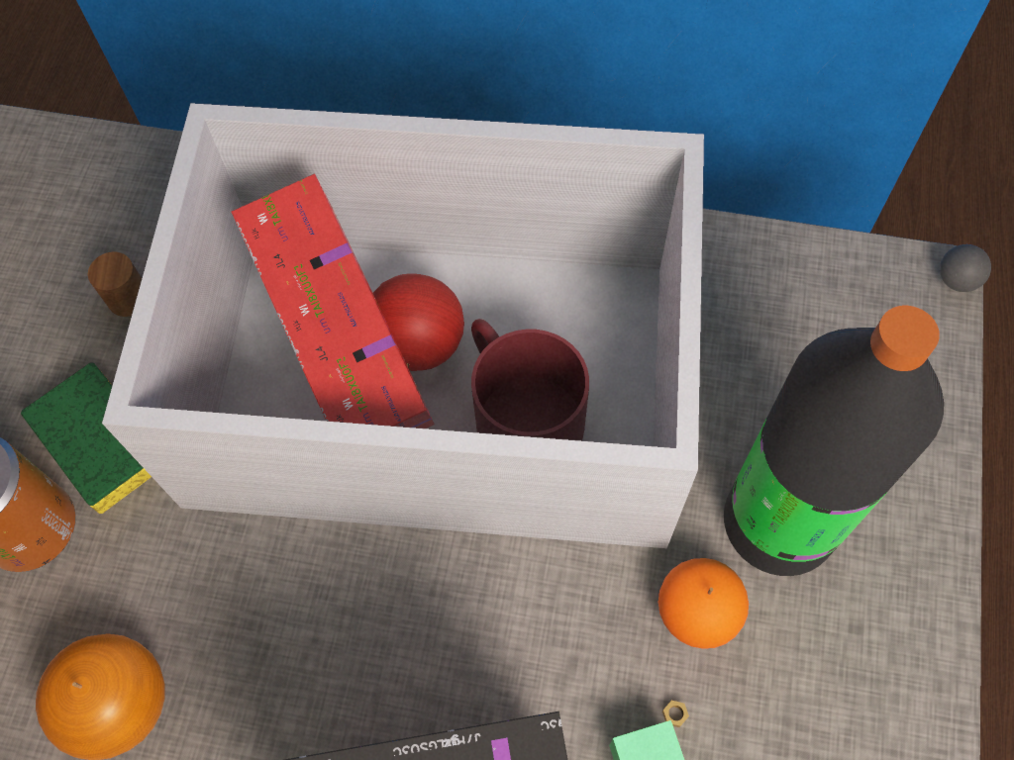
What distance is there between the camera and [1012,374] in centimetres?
187.4

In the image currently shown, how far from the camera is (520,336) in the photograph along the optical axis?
31.80 inches

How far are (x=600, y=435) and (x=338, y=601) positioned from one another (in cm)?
24.1

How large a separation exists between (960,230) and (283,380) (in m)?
1.552

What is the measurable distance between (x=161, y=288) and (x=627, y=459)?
0.338 metres

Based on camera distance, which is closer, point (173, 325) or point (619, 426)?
point (173, 325)

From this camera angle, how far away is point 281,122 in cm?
78.6

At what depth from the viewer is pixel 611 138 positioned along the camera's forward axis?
774mm

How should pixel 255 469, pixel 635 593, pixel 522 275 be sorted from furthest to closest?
pixel 522 275 > pixel 635 593 > pixel 255 469

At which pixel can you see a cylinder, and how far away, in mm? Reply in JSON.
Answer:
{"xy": [116, 282], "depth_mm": 877}

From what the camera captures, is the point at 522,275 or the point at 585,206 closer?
the point at 585,206

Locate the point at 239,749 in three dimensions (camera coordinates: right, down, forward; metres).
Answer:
(-0.191, 0.263, 0.760)

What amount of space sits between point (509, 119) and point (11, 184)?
630mm

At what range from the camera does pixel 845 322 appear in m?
0.897

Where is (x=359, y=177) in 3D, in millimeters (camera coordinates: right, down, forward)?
(-115, -159, 838)

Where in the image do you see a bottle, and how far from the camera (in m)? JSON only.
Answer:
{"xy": [836, 441], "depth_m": 0.593}

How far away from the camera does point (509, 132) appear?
778 millimetres

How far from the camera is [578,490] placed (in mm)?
716

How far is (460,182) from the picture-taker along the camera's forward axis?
2.728 ft
